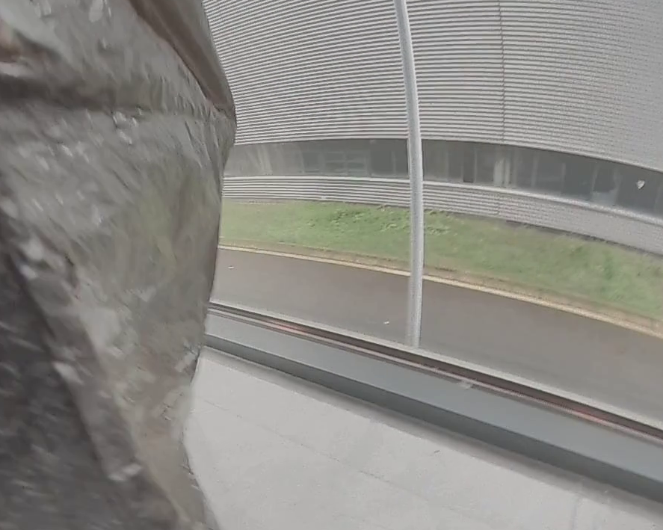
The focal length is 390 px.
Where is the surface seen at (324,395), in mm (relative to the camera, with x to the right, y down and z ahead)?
(-7, 217, 629)

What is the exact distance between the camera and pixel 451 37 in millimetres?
400

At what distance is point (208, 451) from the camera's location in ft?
1.800

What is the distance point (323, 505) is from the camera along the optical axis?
0.470 metres

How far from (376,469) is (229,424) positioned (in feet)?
0.833

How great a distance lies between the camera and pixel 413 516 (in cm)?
45.1

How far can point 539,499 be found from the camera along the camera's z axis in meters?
0.451

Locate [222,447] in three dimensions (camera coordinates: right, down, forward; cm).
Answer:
(-16.7, 29.2, 55.4)

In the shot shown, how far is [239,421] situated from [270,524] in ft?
0.627

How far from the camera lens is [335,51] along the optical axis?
1.502 feet

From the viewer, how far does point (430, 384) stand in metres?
0.581

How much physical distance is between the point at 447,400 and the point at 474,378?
6.0 centimetres

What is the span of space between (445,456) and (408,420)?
8.2cm

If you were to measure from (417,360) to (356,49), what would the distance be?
0.451 meters

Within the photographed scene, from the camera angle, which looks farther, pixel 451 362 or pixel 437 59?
pixel 451 362

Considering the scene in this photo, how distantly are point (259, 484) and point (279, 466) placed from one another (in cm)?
4.1

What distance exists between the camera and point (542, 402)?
531mm

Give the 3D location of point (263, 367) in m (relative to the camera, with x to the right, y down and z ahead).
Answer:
(-0.123, 0.189, 0.694)

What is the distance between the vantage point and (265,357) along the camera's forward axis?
684mm
